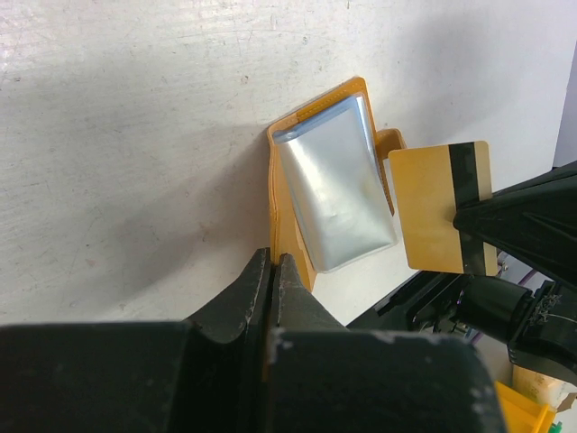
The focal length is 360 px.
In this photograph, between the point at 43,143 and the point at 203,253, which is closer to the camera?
the point at 43,143

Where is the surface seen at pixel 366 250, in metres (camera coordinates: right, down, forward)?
(0.050, 0.019, 0.221)

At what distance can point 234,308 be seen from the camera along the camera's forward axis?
3.42 inches

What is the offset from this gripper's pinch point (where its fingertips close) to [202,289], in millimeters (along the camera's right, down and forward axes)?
(-40, 19, 39)

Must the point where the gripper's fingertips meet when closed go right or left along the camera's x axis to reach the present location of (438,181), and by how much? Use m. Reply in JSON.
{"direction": "right", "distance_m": 0.092}

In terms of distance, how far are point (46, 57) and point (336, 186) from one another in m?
0.141

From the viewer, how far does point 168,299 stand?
0.177 m

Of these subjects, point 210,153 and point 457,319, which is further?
point 457,319

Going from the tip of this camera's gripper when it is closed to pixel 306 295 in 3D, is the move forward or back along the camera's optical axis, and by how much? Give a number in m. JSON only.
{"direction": "back", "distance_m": 0.053}

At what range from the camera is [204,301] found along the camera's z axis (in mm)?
191

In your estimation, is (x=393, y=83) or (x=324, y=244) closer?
(x=324, y=244)

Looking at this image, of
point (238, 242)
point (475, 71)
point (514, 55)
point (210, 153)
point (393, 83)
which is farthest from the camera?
point (514, 55)

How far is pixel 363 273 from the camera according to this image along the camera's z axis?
0.276m

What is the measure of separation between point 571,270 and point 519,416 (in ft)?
1.751

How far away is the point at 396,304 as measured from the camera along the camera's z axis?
1.062 ft

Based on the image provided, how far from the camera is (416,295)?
1.116 feet

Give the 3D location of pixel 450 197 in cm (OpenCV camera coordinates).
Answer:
(9.4, -1.3, 20.2)

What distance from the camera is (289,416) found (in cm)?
2.9

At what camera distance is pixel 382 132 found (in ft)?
0.791

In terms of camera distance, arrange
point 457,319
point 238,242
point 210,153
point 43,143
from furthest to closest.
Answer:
point 457,319
point 238,242
point 210,153
point 43,143

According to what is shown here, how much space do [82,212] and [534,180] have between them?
0.215 meters

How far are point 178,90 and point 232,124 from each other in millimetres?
30

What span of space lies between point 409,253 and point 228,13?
172mm

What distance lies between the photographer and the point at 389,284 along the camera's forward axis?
1.001 feet

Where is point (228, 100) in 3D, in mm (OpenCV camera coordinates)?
(-28, -57, 170)

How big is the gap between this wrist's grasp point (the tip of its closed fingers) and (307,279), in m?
0.071

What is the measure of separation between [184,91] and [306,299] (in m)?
0.111
